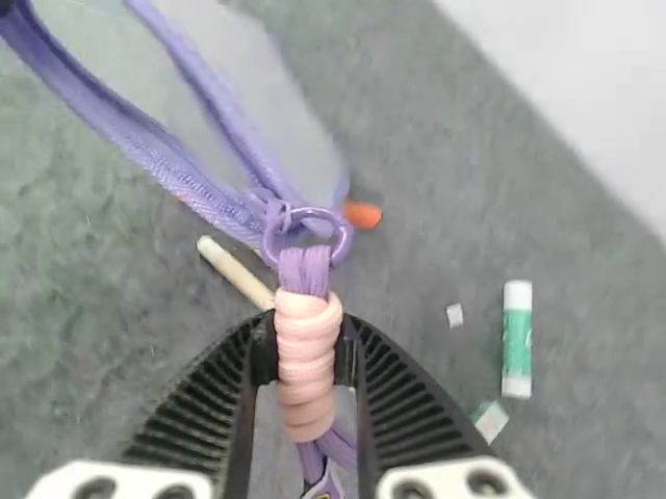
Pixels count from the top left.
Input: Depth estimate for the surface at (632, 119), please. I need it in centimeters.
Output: 37.3 cm
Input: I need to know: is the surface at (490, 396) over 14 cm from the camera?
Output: Yes
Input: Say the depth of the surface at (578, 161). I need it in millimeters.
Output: 421 mm
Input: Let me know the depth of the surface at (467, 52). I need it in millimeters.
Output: 421 mm
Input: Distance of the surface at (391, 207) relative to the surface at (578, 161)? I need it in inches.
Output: 7.4 in
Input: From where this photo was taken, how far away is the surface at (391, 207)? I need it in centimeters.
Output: 36.4 cm
